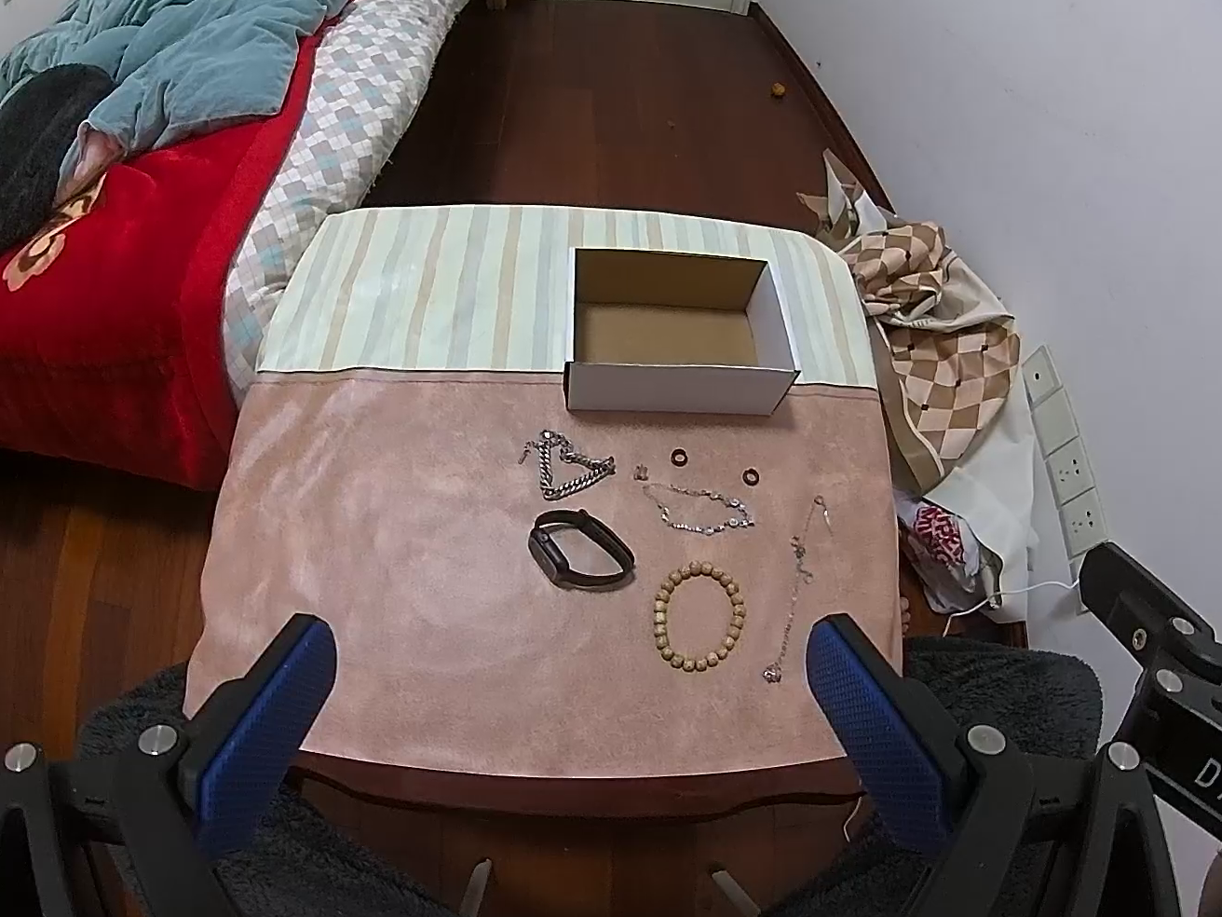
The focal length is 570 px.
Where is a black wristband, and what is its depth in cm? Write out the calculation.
Position in the image: (546, 552)
Edge pixels: (529, 549), (630, 549)
Apparent span = 630 − 529 = 101 px
Physical span ≈ 7.3 cm
Depth = focal length × physical span ÷ apparent span = 570 × 7.3 ÷ 101 = 41.2 cm
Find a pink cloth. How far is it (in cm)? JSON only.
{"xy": [380, 506], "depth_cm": 42.3}
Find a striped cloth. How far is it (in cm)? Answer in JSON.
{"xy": [412, 287], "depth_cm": 51.7}
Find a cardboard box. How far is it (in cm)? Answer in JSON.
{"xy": [665, 329], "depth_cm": 50.1}
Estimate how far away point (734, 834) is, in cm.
67.5
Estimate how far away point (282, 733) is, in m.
0.080
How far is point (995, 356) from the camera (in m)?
0.721
